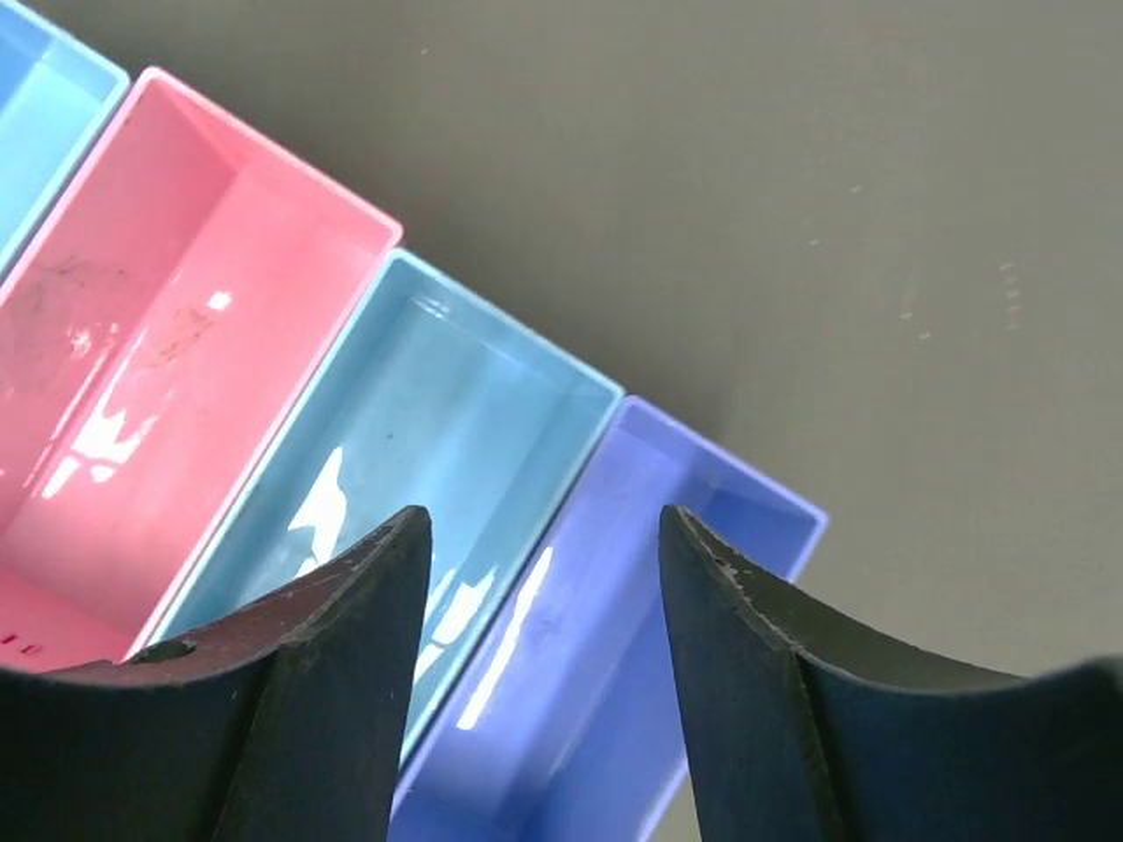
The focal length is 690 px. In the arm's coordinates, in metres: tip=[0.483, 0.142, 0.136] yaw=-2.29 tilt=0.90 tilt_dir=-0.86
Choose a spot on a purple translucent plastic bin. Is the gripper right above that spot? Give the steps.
Purple translucent plastic bin: pixel (555, 737)
Going straight down, the gripper lands at: (498, 485)
Gap right in the picture ≈ 0.023 m
Gap up in the picture ≈ -0.099 m
Picture right, in the arm's axes = (cos(yaw), sin(yaw)) = (cos(-2.29), sin(-2.29)) = (-0.659, -0.752)
Picture up, in the arm's axes = (-sin(yaw), cos(yaw)) = (0.752, -0.659)
Move = gap right × picture right + gap up × picture up = 0.023 × (-0.659, -0.752) + (-0.099) × (0.752, -0.659) = (-0.090, 0.048) m
Target = tip + move = (0.483, 0.142) + (-0.090, 0.048) = (0.393, 0.190) m
Distance to move = √((-0.090)² + 0.048²) = 0.102 m
Lined up (within 0.02 m)? 0.102 ≥ 0.02, so no
